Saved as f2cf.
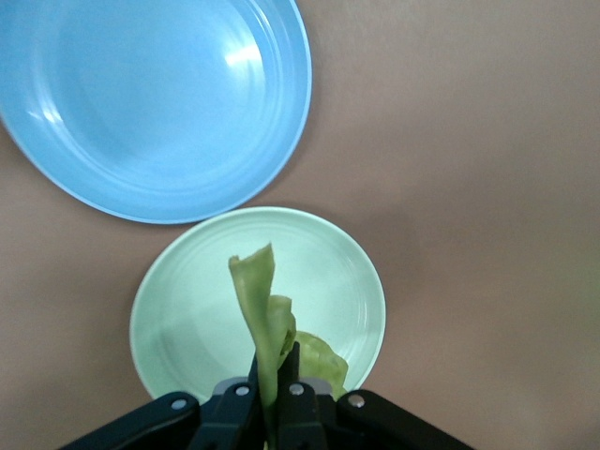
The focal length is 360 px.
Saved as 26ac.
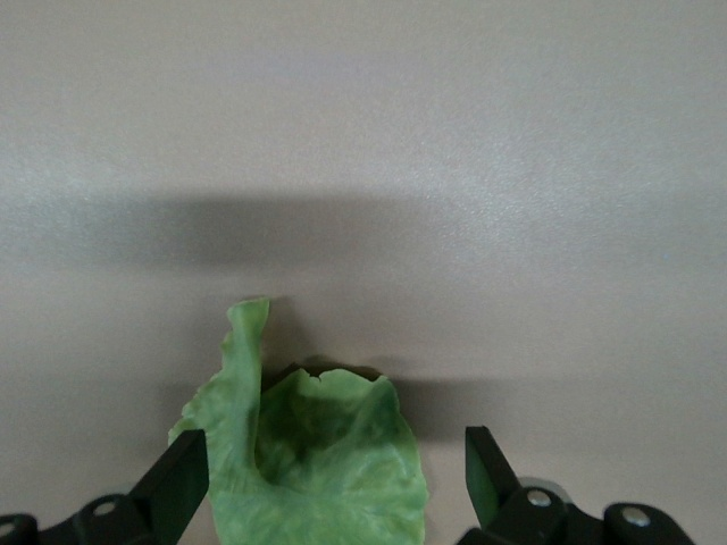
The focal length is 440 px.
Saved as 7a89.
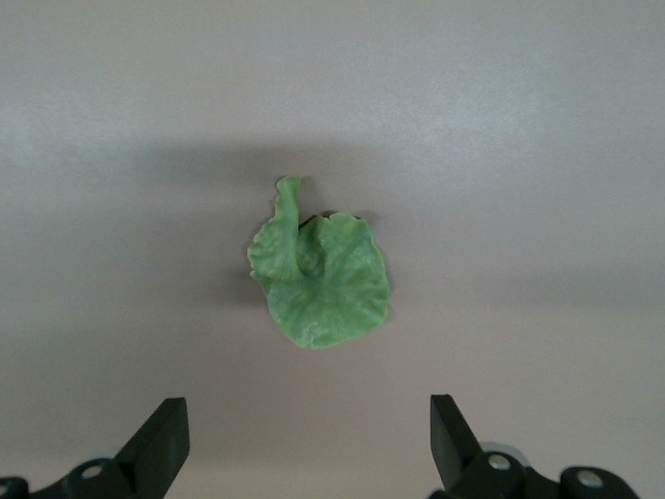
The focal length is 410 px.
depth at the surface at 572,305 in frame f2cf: 36.8 centimetres
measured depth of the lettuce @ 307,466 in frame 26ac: 18.0 centimetres
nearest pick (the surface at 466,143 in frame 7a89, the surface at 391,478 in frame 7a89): The surface at 466,143 in frame 7a89
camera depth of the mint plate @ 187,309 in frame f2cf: 28.6 centimetres
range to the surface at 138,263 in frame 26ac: 18.3 centimetres
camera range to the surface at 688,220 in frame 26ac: 17.7 centimetres
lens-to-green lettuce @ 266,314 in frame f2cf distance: 13.6 centimetres
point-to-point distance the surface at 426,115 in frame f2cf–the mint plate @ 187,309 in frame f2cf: 24.8 centimetres
